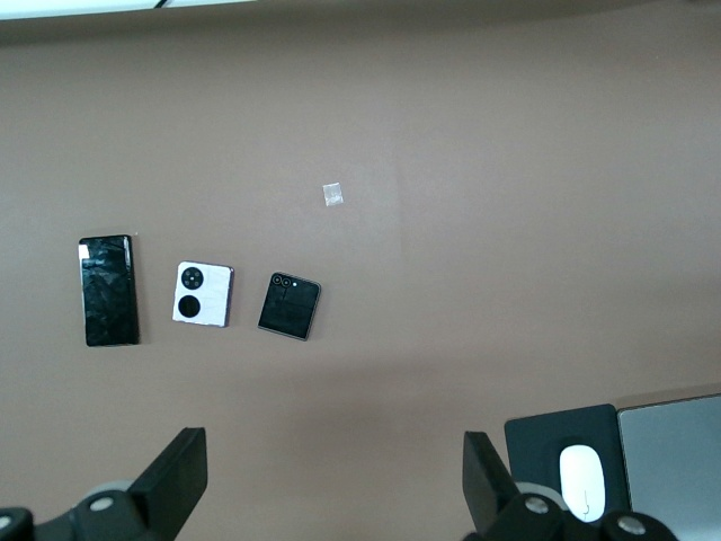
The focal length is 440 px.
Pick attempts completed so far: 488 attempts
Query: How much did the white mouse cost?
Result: The photo can't show what the mouse cost, so I can't tell.
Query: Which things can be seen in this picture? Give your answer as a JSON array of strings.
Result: ["black phone with a glossy front", "white-backed phone with two round black camera circles", "small dark phone lying camera side up", "small pale square patch", "white computer mouse", "dark mouse pad", "flat grey panel", "black gripper fingers"]
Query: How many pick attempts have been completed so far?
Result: 488 attempts
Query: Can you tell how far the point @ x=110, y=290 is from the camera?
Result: 0.617 metres
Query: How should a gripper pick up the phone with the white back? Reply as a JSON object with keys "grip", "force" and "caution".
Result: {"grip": "pinch it by two opposite side edges", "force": "gentle", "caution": "avoid pressing on or scratching the camera lenses"}
